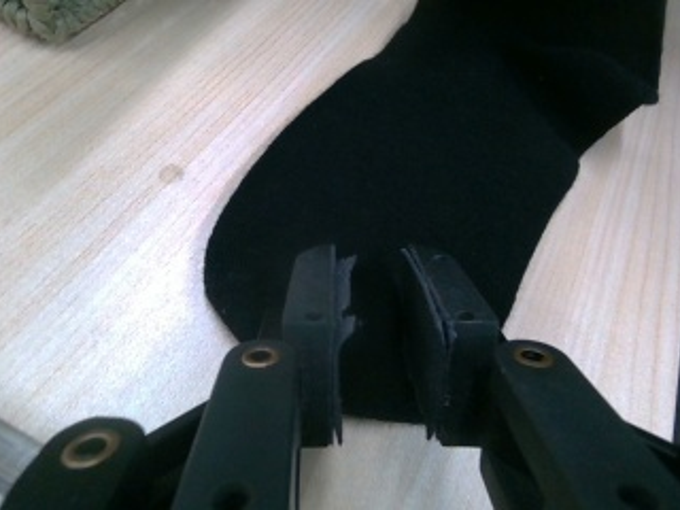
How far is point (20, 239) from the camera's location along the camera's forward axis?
10.3 cm

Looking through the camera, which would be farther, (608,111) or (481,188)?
(608,111)

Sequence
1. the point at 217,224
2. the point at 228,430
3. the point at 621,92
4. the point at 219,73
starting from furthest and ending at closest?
the point at 621,92, the point at 219,73, the point at 217,224, the point at 228,430

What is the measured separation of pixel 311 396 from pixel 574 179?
132 millimetres

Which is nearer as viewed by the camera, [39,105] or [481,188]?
[39,105]

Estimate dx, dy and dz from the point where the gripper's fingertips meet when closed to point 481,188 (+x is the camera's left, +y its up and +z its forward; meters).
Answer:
(-0.037, 0.028, 0.029)

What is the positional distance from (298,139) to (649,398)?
4.82 inches

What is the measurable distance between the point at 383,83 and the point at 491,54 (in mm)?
50

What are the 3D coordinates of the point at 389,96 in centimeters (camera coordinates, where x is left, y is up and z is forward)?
(-1.6, 5.2, 15.1)

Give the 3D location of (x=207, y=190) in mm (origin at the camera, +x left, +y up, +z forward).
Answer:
(35, 17, 122)

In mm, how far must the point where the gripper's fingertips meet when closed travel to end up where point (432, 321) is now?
38

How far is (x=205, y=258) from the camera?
113 mm

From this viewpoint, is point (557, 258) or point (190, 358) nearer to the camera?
point (190, 358)

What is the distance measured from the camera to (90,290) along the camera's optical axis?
103 millimetres

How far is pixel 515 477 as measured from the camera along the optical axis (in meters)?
0.064

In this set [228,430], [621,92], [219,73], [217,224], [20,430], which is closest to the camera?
[228,430]

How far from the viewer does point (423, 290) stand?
8.4 cm

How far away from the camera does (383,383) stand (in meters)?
0.093

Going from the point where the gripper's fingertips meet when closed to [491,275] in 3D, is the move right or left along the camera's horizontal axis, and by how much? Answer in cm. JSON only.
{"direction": "right", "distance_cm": 3.4}

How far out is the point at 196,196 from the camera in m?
0.120

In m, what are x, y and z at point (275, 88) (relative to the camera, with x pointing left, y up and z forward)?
(0.020, 0.052, 0.144)

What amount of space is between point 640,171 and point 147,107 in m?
0.171

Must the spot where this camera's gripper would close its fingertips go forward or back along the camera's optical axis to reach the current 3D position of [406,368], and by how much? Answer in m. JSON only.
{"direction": "back", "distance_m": 0.020}

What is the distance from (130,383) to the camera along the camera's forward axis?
0.317 feet

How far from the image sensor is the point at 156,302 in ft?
0.346

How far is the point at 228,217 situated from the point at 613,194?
0.432ft

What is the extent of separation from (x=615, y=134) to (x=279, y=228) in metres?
0.144
